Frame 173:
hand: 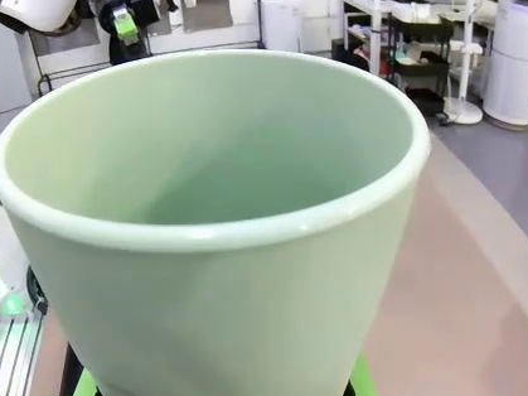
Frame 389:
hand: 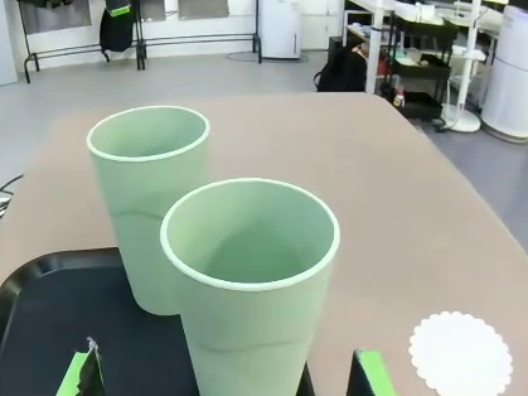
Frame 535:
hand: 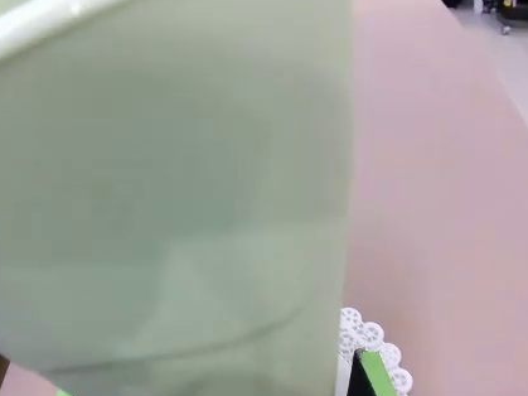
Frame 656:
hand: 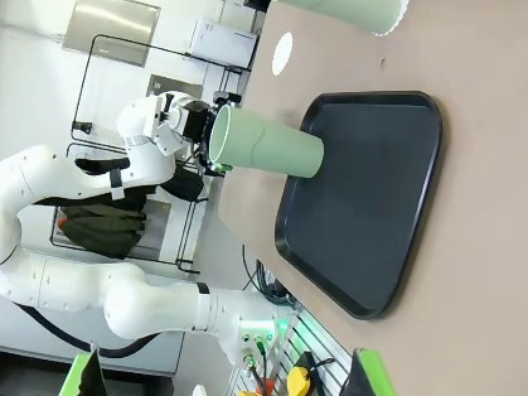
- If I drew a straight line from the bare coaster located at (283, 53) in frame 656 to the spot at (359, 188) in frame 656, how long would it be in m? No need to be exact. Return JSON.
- {"value_m": 0.48}
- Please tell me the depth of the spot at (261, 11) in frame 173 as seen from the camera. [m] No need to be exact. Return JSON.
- {"value_m": 3.85}
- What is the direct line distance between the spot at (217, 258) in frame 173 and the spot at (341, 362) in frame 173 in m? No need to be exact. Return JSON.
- {"value_m": 0.04}
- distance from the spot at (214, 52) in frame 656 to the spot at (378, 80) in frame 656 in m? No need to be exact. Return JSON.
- {"value_m": 3.86}
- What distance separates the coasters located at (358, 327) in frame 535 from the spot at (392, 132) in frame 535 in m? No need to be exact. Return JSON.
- {"value_m": 0.13}
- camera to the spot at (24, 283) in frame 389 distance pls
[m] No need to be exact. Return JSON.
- {"value_m": 0.39}
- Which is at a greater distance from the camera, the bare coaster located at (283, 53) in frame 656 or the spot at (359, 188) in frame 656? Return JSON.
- {"value": "bare coaster located at (283, 53) in frame 656"}
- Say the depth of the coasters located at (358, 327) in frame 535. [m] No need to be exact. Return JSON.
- {"value_m": 0.18}
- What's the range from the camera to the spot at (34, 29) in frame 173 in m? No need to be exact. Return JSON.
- {"value_m": 0.69}
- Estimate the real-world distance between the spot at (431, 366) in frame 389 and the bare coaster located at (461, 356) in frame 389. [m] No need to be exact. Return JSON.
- {"value_m": 0.03}
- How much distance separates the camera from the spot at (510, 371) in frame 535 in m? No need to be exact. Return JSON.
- {"value_m": 0.15}
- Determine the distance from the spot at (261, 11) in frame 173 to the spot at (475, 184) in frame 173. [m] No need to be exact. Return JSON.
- {"value_m": 2.48}
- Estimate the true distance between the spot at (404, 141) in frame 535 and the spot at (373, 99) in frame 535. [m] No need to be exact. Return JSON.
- {"value_m": 0.05}
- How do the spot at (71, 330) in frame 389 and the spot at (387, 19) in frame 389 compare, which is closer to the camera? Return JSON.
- {"value": "spot at (71, 330) in frame 389"}
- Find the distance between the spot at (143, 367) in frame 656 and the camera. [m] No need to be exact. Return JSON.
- {"value_m": 4.32}
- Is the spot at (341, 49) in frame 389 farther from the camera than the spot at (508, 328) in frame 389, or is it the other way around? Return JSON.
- {"value": "spot at (341, 49) in frame 389"}
